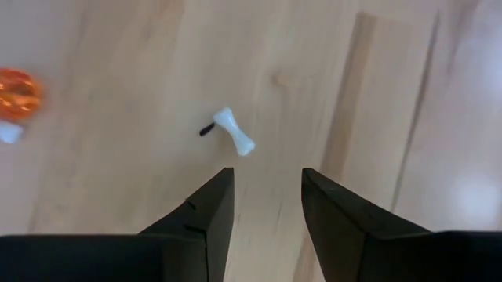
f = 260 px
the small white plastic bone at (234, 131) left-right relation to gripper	Left.
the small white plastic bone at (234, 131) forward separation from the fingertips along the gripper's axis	2.4 cm.
